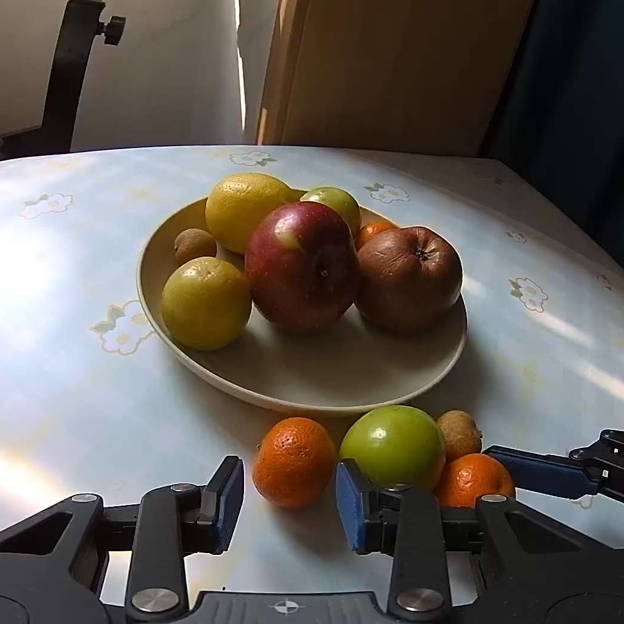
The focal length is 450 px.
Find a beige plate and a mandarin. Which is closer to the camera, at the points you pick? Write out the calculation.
Beige plate: pixel (308, 384), depth ~ 23.4 cm
Mandarin: pixel (294, 461), depth ~ 17.0 cm
Comparison: 17.0 < 23.4
Closer to the camera: mandarin
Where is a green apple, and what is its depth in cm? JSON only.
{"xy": [392, 446], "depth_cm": 17.4}
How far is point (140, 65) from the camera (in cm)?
81.8
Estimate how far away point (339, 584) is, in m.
0.172
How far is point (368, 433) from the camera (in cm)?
18.0
